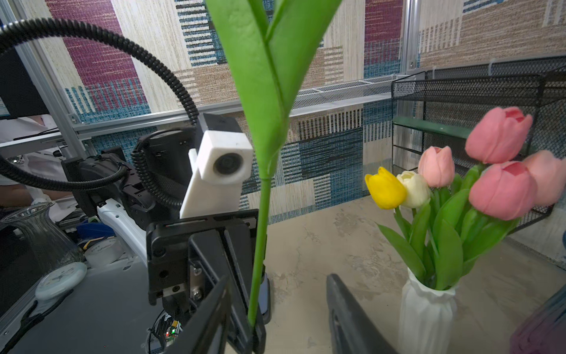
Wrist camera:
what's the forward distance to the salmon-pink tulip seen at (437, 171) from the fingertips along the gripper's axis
13.6cm
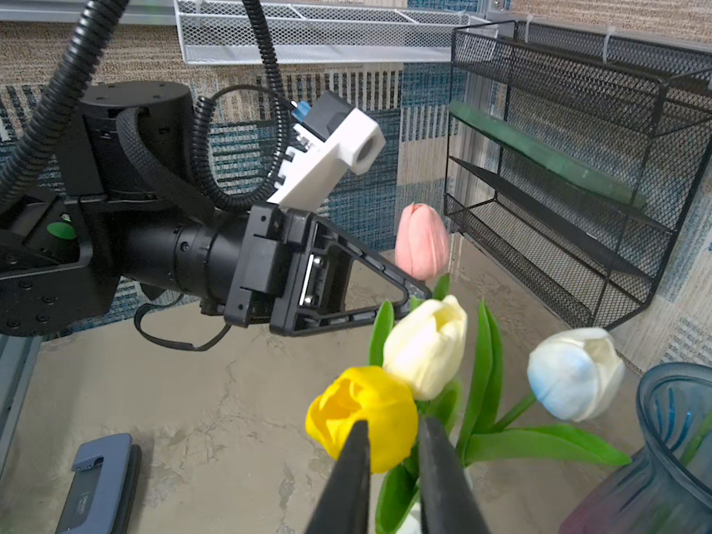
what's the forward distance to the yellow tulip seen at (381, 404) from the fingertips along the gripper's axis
3.1cm
